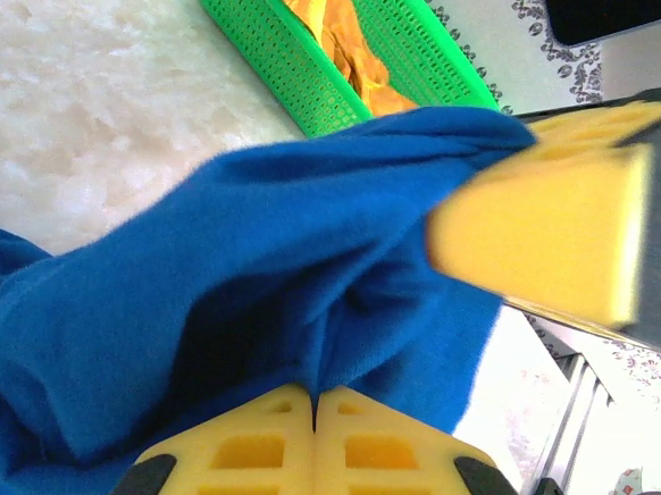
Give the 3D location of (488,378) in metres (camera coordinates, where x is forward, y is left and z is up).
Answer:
(0.506, -0.177, -0.147)

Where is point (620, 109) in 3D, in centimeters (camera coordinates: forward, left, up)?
(10.5, -6.7, 3.2)

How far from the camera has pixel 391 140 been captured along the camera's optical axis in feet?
0.283

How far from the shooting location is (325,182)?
8.0 centimetres

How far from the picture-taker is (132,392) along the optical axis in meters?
0.082

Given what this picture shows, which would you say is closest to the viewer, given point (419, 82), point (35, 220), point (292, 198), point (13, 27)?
point (292, 198)

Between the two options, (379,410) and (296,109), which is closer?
(379,410)

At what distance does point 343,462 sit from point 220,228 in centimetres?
4.1

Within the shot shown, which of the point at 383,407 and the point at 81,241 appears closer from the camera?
the point at 383,407

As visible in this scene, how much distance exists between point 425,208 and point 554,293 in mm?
29

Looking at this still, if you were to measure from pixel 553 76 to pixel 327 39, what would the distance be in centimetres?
26.9

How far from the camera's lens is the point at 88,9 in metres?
0.378

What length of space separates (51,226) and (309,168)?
0.915ft

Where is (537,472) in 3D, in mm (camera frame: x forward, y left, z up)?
(493, -226, -246)

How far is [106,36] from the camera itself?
0.378 metres

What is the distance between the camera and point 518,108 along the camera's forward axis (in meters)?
0.569

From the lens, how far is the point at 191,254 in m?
0.075

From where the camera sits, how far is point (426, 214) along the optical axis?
0.291ft

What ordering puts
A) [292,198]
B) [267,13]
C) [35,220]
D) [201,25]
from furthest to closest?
[201,25], [267,13], [35,220], [292,198]

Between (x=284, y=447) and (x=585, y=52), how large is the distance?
1.901ft

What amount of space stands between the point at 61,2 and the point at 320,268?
418mm

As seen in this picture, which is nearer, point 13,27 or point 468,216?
point 468,216

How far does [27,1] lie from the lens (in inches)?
13.65
